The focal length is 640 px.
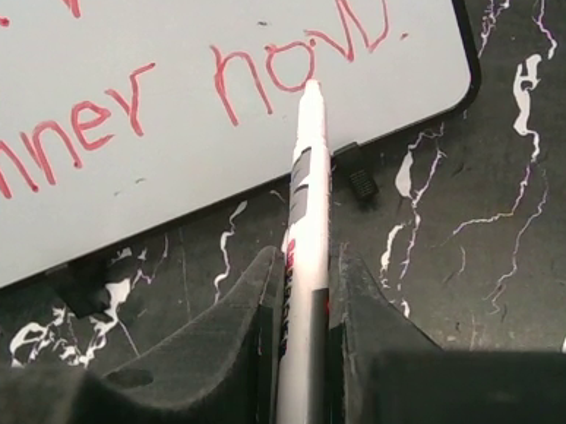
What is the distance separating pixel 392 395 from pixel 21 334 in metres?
0.37

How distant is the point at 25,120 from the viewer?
0.30 metres

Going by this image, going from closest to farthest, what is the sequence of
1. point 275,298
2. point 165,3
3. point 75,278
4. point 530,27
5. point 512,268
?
point 275,298, point 165,3, point 512,268, point 75,278, point 530,27

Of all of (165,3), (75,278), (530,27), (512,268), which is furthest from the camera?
(530,27)

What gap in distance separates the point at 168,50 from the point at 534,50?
0.675ft

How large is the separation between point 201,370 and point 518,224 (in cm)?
27.3

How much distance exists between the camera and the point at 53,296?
0.37m

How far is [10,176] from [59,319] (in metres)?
0.09

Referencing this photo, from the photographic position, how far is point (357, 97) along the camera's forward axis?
30.9cm

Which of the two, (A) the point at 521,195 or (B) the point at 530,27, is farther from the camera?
(B) the point at 530,27

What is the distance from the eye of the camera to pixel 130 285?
1.179 feet

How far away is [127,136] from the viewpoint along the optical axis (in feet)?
1.01

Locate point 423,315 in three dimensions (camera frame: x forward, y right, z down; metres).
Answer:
(0.315, 0.071, 0.051)

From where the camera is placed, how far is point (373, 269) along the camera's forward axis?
0.33 metres

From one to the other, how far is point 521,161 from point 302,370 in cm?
25.7

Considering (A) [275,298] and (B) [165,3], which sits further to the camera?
(B) [165,3]

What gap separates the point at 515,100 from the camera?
1.123ft

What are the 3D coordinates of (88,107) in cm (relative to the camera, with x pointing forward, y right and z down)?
(30.0, -8.9, -4.9)

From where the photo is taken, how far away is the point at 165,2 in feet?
0.91

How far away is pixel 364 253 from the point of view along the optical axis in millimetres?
334

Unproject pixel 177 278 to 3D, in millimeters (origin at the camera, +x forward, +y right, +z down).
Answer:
(354, -56, 36)

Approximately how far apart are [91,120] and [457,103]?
178 mm

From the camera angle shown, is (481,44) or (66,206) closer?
(66,206)
